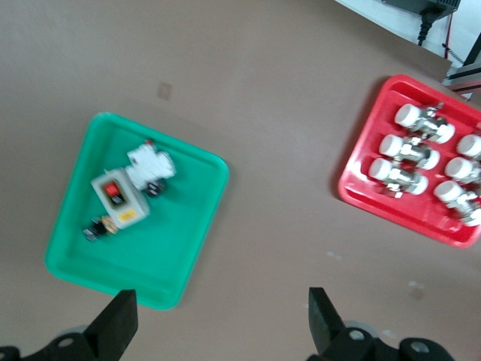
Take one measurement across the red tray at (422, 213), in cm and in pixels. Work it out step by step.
Real size ~ 26.4 cm
Opposite edges: (401, 225), (455, 100)
Size in pixels = sqrt((455 - 401)**2 + (225 - 100)**2) = 136 px
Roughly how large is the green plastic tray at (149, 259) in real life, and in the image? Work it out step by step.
Real size ~ 32.7 cm
Opposite edges: (106, 292), (165, 135)
Size in pixels = sqrt((165 - 106)**2 + (292 - 135)**2) = 168 px
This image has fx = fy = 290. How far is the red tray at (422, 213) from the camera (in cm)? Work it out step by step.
Distance = focal length * real size / size in pixels = 290 * 26.4 / 136 = 56.3 cm
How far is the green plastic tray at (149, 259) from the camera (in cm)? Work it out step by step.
Distance = focal length * real size / size in pixels = 290 * 32.7 / 168 = 56.4 cm
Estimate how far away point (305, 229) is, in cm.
60.4
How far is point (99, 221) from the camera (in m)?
0.542
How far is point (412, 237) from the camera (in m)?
0.626
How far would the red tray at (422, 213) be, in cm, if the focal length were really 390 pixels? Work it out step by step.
Distance = focal length * real size / size in pixels = 390 * 26.4 / 136 = 75.7 cm
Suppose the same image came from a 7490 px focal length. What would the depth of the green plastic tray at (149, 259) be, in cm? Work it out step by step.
Distance = focal length * real size / size in pixels = 7490 * 32.7 / 168 = 1457.9 cm
